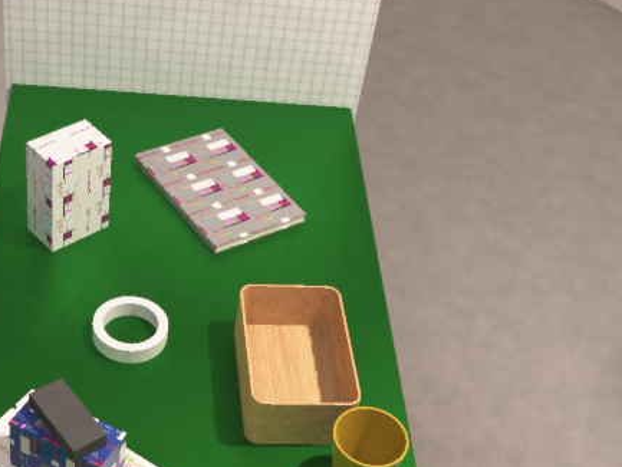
Query: Please compare the cup at <367, 446> and pixel <288, 128> and say which is nearer to the camera.
Result: the cup at <367, 446>
Query: camera to the box at <68, 420> distance pls
Result: 1.20 m
Query: 0.8 m: is pixel <196, 157> farther than that from the camera?
Result: yep
Query: Tell me the distance between the camera and pixel <290, 334>.
Result: 1.58 m
